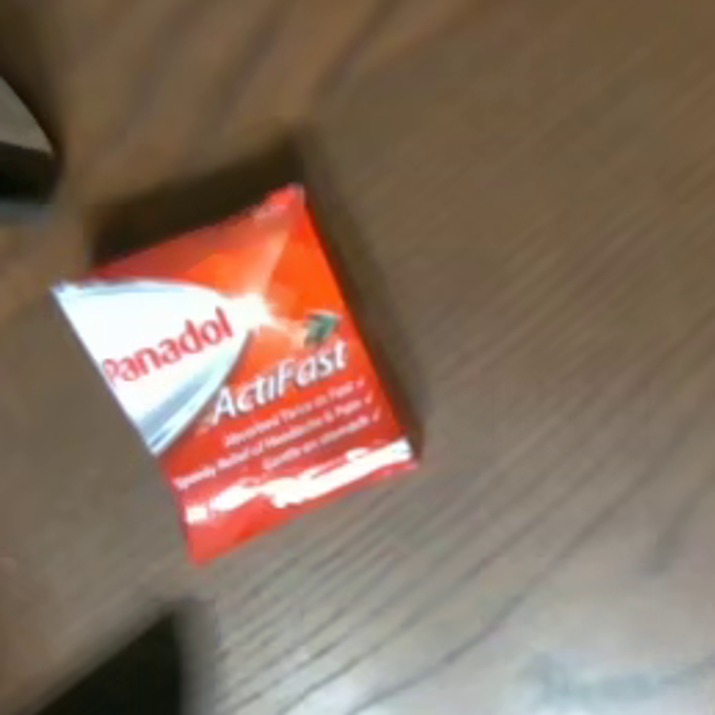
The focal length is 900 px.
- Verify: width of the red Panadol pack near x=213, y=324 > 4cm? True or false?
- true
